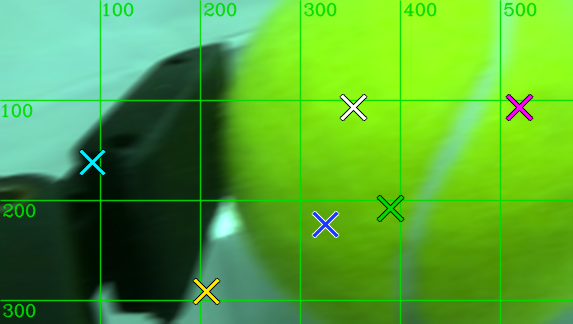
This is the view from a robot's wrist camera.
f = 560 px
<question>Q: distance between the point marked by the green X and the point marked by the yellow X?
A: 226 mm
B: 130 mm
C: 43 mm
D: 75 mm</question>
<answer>D</answer>
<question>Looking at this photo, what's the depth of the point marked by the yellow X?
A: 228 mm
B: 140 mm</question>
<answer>B</answer>
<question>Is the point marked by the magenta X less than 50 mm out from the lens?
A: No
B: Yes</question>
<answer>A</answer>
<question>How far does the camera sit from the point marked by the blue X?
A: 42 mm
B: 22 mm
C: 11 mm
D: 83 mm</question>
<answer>D</answer>
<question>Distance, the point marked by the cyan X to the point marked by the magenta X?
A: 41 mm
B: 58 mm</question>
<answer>B</answer>
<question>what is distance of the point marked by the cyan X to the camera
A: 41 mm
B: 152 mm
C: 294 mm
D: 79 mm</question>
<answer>D</answer>
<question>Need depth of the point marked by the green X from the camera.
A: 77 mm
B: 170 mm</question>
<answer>A</answer>
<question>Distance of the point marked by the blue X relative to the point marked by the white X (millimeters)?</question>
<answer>18 mm</answer>
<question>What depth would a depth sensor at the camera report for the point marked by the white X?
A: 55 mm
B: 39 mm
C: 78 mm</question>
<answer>C</answer>
